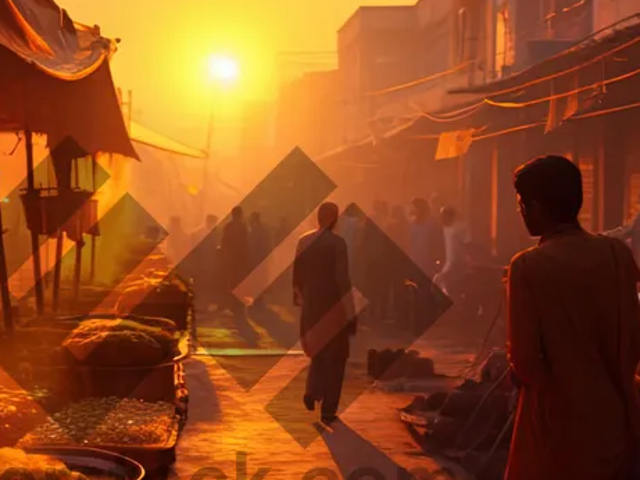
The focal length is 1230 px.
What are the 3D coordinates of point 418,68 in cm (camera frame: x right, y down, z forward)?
(380, -671, 4959)

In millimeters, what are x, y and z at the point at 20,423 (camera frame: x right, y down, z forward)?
(-1224, 752, 4895)

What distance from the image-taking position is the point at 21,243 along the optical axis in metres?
25.3

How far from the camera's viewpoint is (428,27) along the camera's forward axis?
46639mm

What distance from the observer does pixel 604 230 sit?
18740 mm

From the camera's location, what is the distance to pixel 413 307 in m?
20.0

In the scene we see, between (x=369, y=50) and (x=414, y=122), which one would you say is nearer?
(x=414, y=122)

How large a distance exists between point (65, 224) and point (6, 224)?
49.5 ft

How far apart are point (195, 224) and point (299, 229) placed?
32.3 m

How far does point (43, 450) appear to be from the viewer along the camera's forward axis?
4.17m

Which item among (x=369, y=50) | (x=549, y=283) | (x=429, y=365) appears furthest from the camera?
(x=369, y=50)

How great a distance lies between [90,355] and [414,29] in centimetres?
4524

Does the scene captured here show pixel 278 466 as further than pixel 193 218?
No

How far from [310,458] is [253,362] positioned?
642 cm

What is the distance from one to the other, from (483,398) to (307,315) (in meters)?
2.69

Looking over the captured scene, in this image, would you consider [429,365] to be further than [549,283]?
Yes

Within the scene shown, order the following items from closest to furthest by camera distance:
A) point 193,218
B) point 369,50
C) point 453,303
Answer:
point 453,303
point 369,50
point 193,218

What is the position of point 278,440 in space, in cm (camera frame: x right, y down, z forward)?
(-35, 170, 1032)

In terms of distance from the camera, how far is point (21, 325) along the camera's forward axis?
8402 mm

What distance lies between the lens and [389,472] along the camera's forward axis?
353 inches

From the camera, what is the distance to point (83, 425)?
5.13 m

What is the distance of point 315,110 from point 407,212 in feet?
126

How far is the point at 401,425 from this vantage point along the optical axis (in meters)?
11.1
